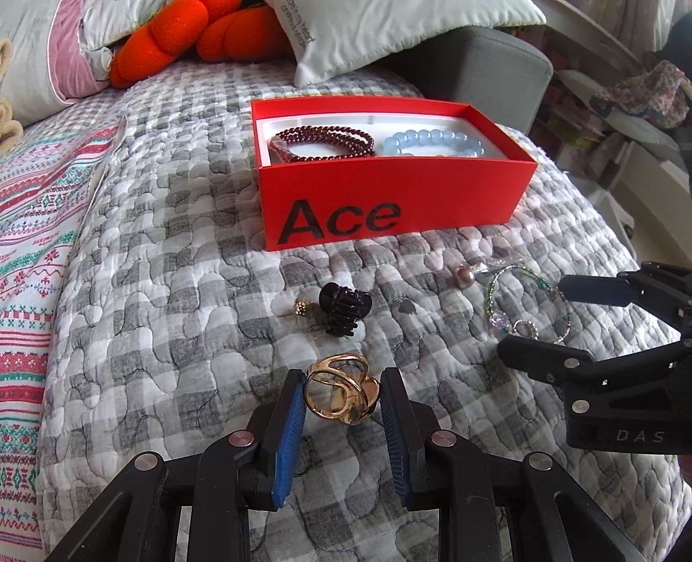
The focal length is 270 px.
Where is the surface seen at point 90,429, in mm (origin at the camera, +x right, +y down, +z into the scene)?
(-122, 66, 104)

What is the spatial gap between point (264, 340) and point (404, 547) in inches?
4.39

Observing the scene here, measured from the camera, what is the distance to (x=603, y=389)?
3.49 inches

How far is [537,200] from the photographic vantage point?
9.94 inches

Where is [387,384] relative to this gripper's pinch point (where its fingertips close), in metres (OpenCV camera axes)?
(0.014, -0.002, -0.024)

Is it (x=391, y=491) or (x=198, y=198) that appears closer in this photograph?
(x=391, y=491)

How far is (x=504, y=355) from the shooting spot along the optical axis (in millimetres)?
147

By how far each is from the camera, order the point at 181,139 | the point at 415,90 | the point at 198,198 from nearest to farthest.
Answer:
the point at 198,198 < the point at 181,139 < the point at 415,90

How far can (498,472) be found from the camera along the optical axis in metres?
0.064

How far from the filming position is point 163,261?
0.166 meters

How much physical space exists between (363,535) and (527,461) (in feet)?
0.239

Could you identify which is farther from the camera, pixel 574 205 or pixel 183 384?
pixel 574 205

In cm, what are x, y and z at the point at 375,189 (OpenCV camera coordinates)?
(1.5, -5.4, 16.5)

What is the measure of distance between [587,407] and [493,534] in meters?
0.072

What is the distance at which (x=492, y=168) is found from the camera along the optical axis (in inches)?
6.73

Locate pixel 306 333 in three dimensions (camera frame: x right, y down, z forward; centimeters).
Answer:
(-1.9, 2.1, 15.0)

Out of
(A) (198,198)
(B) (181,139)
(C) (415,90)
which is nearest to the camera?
(A) (198,198)

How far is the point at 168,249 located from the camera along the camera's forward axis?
172 mm

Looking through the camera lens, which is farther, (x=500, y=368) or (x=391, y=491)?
(x=500, y=368)

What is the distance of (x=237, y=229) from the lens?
0.189 m

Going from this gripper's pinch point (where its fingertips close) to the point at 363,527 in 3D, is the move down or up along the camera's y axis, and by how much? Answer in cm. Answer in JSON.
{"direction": "down", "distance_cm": 5.6}

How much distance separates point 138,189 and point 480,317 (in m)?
0.261

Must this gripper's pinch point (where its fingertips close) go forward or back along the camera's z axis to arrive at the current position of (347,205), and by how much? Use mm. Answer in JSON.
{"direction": "forward", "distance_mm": 39}

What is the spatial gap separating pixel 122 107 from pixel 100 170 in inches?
6.89

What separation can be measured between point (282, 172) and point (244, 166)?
0.112 m

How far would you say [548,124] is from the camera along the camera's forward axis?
43.06 inches

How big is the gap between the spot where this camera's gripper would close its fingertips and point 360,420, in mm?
21
